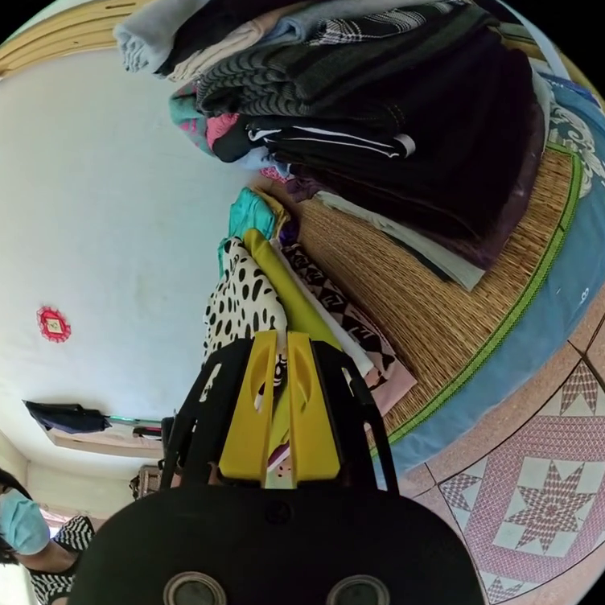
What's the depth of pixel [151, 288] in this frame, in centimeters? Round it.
Estimated at 116cm.
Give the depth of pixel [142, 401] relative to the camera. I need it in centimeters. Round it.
Around 155cm.
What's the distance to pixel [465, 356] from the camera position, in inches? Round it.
10in or so.
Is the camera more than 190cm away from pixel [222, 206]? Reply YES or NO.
NO
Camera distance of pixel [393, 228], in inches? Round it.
I'd estimate 13in.
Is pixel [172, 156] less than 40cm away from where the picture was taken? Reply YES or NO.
NO
